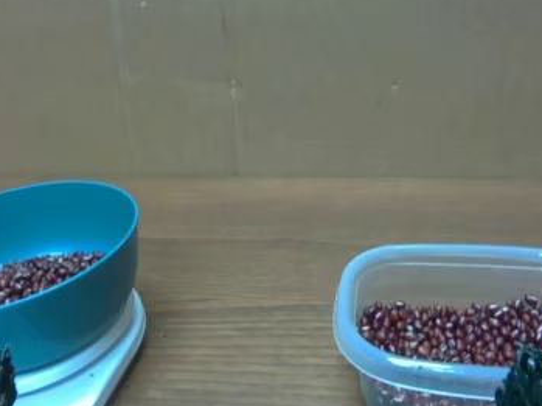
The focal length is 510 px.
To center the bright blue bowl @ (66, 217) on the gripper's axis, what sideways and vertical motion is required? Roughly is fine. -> 16 centimetres to the left and 12 centimetres down.
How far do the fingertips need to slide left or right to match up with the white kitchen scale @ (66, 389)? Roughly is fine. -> 12 centimetres to the left.
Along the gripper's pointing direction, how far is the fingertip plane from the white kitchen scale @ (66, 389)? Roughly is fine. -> 16 centimetres.
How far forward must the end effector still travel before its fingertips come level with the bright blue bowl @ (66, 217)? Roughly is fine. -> 29 centimetres.
